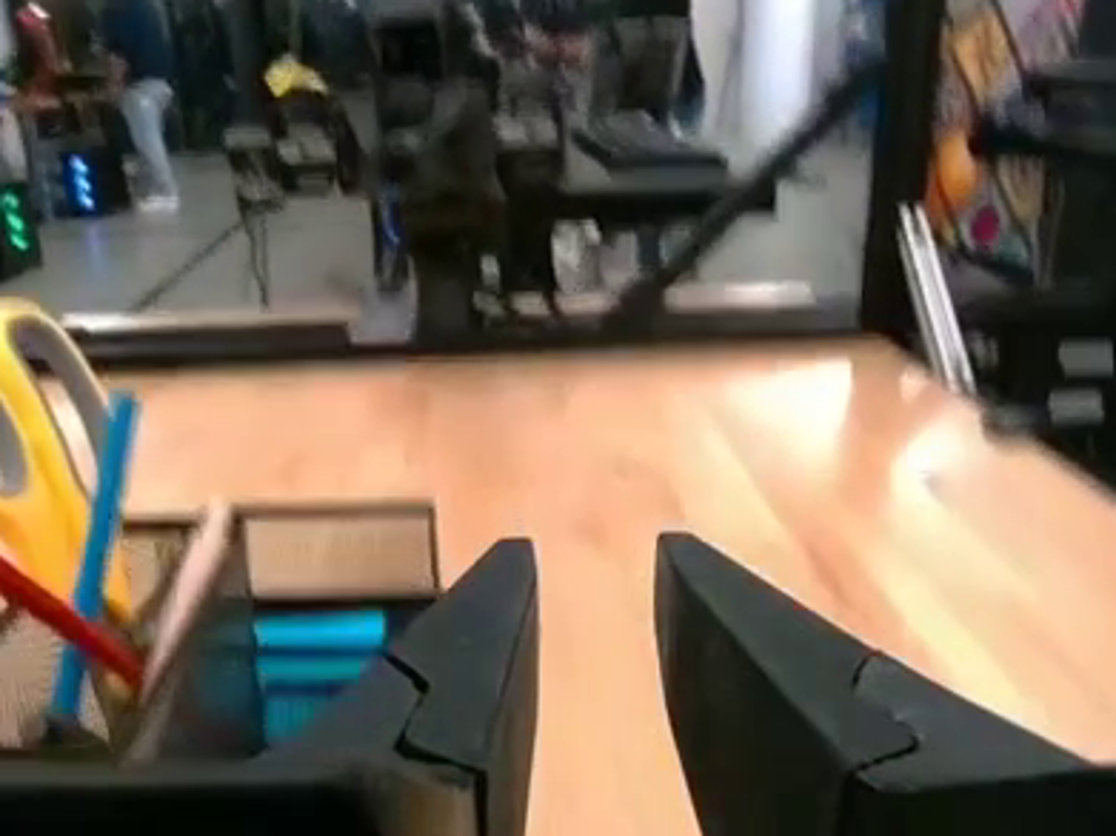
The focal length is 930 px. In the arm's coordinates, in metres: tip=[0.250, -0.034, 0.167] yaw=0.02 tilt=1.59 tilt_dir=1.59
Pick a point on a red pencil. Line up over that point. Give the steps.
Red pencil: pixel (35, 603)
Spot straight below the gripper: below the picture
Offset right in the picture ~ -0.122 m
Offset up in the picture ~ 0.094 m
Picture right, in the arm's axes = (cos(yaw), sin(yaw)) = (cos(0.02), sin(0.02)) = (1.000, 0.020)
Picture up, in the arm's axes = (-sin(yaw), cos(yaw)) = (-0.020, 1.000)
Move = offset right * picture right + offset up * picture up = -0.122 * (1.000, 0.020) + 0.094 * (-0.020, 1.000) = (-0.124, 0.092) m
Target = tip + move = (0.250, -0.034) + (-0.124, 0.092) = (0.126, 0.058) m
Length of the move = sqrt((-0.124)**2 + 0.092**2) = 0.154 m
Lined up before moving (within 0.02 m)? 0.154 >= 0.02, so no
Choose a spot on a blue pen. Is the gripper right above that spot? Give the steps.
Blue pen: pixel (112, 463)
Spot straight below the gripper: below the picture
Offset right in the picture ~ -0.118 m
Offset up in the picture ~ 0.136 m
Picture right, in the arm's axes = (cos(yaw), sin(yaw)) = (cos(0.02), sin(0.02)) = (1.000, 0.020)
Picture up, in the arm's axes = (-sin(yaw), cos(yaw)) = (-0.020, 1.000)
Move = offset right * picture right + offset up * picture up = -0.118 * (1.000, 0.020) + 0.136 * (-0.020, 1.000) = (-0.121, 0.134) m
Target = tip + move = (0.250, -0.034) + (-0.121, 0.134) = (0.129, 0.100) m
Length of the move = sqrt((-0.121)**2 + 0.134**2) = 0.181 m
Lined up (within 0.02 m)? 0.181 >= 0.02, so no
